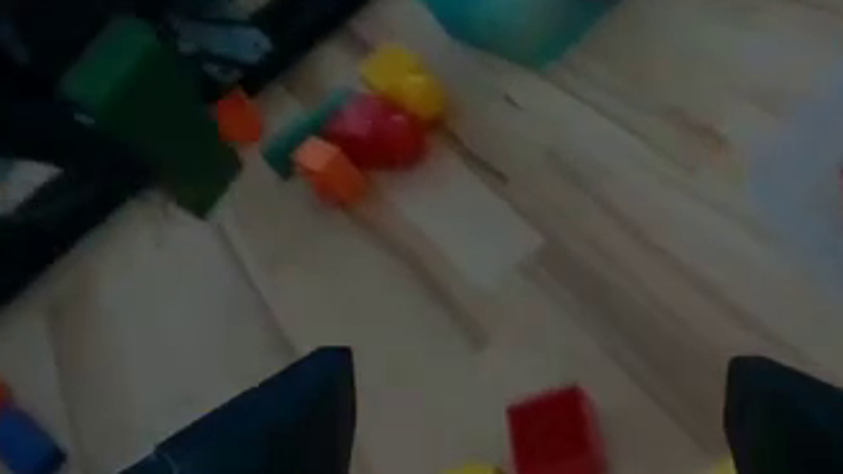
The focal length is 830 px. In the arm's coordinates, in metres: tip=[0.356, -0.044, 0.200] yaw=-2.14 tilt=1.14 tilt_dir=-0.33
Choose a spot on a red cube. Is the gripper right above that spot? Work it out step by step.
Red cube: pixel (554, 436)
Where the gripper would land: below the image
Error right in the image ≈ -0.072 m
Error up in the image ≈ 0.096 m
Image right, in the arm's axes = (cos(yaw), sin(yaw)) = (cos(-2.14), sin(-2.14)) = (-0.539, -0.842)
Image up, in the arm's axes = (-sin(yaw), cos(yaw)) = (0.842, -0.539)
Move = error right × image right + error up × image up = -0.072 × (-0.539, -0.842) + 0.096 × (0.842, -0.539) = (0.120, 0.009) m
New position = tip + move = (0.356, -0.044) + (0.120, 0.009) = (0.476, -0.035) m
Distance to move = √(0.120² + 0.009²) = 0.120 m
Lined up (within 0.02 m)? 0.120 ≥ 0.02, so no
